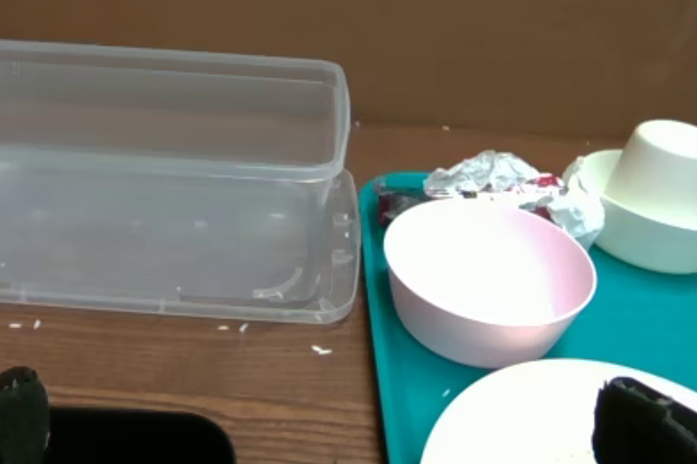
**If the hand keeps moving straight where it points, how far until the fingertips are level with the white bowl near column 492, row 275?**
Close to 24.3 cm.

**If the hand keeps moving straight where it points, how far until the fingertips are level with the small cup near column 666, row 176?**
Close to 28.1 cm.

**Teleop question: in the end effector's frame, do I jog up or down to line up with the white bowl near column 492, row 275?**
The gripper should go down.

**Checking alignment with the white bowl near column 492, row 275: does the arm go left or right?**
I'm going with right.

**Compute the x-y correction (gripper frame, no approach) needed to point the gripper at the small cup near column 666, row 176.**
It's 23.0 cm right and 8.4 cm down in the gripper's frame.

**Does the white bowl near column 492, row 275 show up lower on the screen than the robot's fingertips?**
No.

